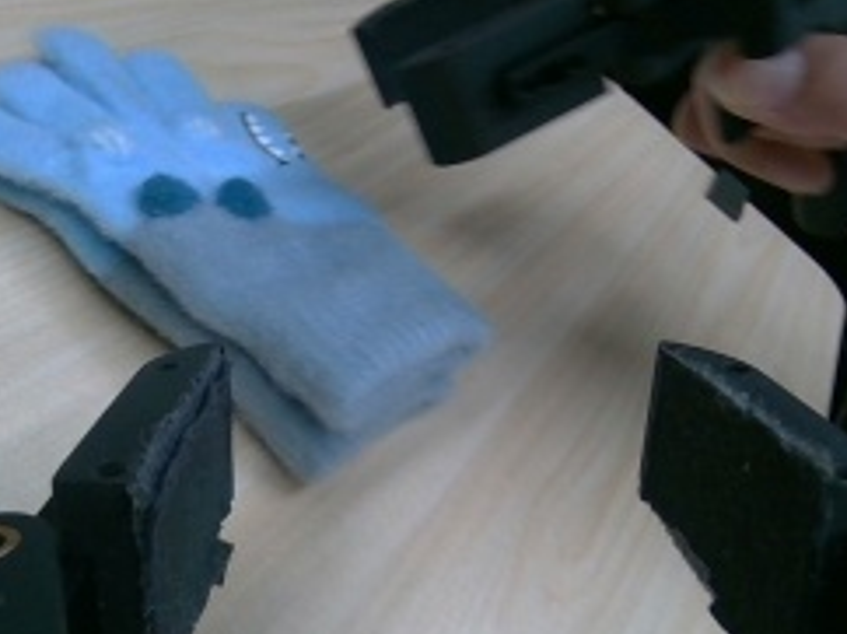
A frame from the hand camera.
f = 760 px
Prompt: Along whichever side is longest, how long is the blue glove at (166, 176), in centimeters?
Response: 12.8

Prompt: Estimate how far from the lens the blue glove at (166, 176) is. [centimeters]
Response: 17.3

